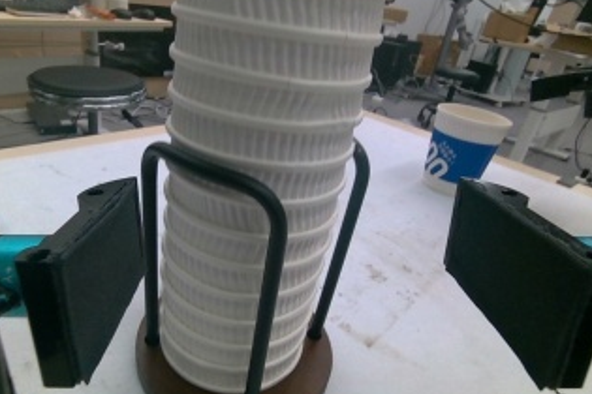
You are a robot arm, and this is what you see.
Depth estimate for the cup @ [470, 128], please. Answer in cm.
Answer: 42.8
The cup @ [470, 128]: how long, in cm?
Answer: 10.8
